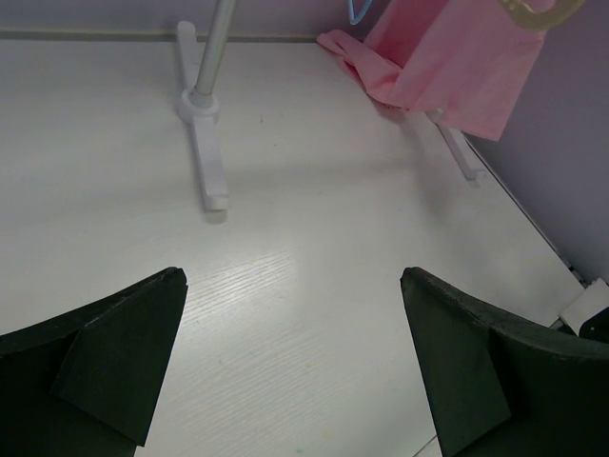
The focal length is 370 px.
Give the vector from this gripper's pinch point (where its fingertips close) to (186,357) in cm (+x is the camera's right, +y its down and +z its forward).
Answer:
(-11.8, 11.0, 22.8)

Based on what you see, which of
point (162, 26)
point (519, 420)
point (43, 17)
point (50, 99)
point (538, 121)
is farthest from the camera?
point (538, 121)

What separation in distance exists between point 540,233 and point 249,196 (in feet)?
1.969

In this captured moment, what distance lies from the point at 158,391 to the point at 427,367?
0.091 meters

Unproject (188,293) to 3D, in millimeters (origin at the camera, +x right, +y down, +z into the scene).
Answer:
(-131, 66, 412)

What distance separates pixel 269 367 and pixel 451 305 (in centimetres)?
33.8

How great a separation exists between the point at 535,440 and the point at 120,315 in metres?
0.099

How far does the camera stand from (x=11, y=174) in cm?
40.4

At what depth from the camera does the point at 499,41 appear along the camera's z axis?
0.515 metres

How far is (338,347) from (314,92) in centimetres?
46.8

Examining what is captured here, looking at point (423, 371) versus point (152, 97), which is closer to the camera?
point (423, 371)

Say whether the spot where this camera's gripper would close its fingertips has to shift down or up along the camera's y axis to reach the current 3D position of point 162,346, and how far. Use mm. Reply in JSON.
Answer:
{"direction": "down", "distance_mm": 22}

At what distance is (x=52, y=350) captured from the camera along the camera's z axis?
0.074m

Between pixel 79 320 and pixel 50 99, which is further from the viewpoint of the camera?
pixel 50 99

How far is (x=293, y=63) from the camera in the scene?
71.3 cm

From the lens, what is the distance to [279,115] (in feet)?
2.033

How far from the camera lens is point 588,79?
663mm

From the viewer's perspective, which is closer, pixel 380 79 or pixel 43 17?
pixel 43 17

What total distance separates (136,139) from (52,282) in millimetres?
213

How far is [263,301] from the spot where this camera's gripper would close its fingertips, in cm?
30.3

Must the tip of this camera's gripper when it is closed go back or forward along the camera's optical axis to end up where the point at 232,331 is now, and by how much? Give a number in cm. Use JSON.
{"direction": "forward", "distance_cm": 26.0}

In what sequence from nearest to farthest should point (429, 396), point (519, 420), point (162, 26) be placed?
point (519, 420) → point (429, 396) → point (162, 26)

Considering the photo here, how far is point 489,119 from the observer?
21.44 inches

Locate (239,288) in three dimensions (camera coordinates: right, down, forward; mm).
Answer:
(-80, 64, 438)

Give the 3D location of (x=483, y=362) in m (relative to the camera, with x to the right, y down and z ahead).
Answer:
(0.040, 0.029, 0.083)

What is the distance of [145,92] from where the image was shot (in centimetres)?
53.4

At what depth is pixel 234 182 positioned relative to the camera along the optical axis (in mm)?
515
